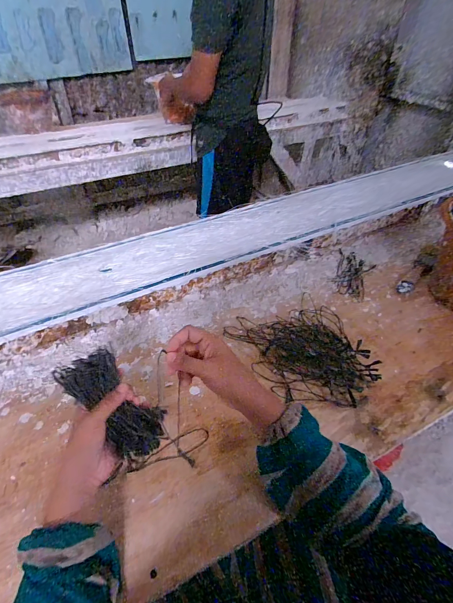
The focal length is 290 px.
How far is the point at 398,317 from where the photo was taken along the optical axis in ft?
1.996

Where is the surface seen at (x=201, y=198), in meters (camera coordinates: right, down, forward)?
(-0.118, -0.453, 1.308)

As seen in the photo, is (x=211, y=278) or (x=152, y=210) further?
(x=152, y=210)

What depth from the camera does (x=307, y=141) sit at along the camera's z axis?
5.689 ft

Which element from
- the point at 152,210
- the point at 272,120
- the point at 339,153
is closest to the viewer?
the point at 272,120

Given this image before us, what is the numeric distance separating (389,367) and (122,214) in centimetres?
238.2

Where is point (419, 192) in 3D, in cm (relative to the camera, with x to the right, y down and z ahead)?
(52.4, -29.8, 85.4)

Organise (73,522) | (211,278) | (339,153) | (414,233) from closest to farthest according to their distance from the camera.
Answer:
(73,522) → (211,278) → (414,233) → (339,153)

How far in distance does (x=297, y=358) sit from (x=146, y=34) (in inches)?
89.37

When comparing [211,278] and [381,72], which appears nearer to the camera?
[211,278]

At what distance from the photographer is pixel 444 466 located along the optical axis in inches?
44.07

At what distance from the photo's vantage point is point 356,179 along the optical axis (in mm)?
914

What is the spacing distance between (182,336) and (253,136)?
1129mm

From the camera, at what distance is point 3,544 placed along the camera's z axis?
1.030 ft

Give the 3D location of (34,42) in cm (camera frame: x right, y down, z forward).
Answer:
(-108.9, -144.9, 161.8)

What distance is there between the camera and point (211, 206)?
1321 millimetres

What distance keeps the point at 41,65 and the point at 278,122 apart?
1.428 meters

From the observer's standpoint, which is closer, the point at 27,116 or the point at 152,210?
the point at 27,116

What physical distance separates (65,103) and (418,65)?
6.691 ft

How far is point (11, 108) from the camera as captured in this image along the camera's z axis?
1.250 m

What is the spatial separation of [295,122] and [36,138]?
49.65 inches

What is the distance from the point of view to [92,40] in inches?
68.56

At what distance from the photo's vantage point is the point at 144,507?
346mm
